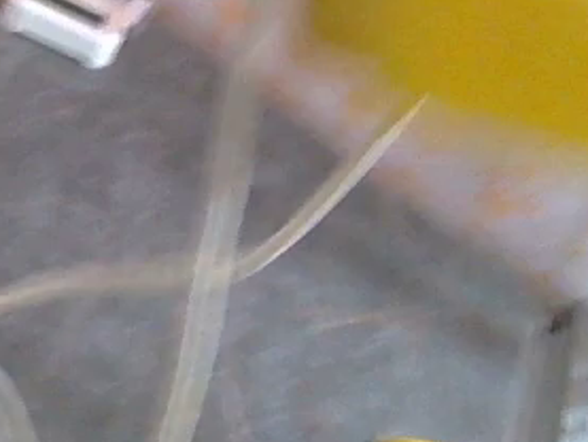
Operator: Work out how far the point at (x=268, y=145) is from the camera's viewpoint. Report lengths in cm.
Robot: roughly 65.7 cm
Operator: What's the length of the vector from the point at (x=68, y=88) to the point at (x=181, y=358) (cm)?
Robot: roughly 22.9 cm
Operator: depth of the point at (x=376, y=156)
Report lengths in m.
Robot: roughly 0.756 m
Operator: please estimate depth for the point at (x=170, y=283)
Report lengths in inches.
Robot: roughly 18.9 in
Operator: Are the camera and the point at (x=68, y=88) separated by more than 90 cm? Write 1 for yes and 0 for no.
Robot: 0
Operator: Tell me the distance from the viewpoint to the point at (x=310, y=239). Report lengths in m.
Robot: roughly 0.595 m
